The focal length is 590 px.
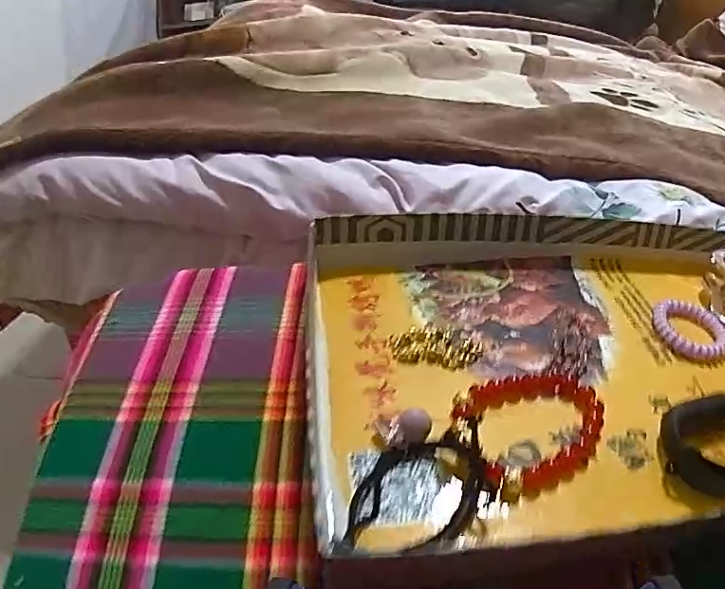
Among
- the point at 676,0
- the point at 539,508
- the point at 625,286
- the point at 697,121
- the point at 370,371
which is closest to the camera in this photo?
the point at 539,508

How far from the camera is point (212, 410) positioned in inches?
10.74

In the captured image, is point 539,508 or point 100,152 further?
point 100,152

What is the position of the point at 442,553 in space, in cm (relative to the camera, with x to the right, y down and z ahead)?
(2.4, 8.2, 17.1)

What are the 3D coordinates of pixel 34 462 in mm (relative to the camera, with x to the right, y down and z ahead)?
(-593, 251, 888)

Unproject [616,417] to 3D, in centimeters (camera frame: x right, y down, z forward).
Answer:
(12.2, 5.7, 25.8)

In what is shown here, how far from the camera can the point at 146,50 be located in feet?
2.88

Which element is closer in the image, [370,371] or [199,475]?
[199,475]

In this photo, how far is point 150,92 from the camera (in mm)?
742

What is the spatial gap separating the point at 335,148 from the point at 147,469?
49.0 centimetres

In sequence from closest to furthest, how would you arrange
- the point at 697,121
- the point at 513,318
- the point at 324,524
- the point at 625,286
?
1. the point at 324,524
2. the point at 513,318
3. the point at 625,286
4. the point at 697,121

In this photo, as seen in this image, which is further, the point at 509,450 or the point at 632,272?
the point at 632,272

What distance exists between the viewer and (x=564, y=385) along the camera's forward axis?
27.1 cm

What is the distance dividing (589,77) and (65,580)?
1.31 m

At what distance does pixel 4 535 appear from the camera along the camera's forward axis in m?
0.76

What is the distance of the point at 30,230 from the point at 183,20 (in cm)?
206.2

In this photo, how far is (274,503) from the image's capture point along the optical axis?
0.746ft

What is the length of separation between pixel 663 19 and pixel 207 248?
2.53 m

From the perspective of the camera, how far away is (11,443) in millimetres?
923

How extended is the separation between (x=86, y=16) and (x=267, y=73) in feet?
4.59

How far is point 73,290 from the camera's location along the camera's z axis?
643mm

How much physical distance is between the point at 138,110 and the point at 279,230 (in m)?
0.28

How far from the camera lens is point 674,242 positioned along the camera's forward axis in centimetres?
37.8
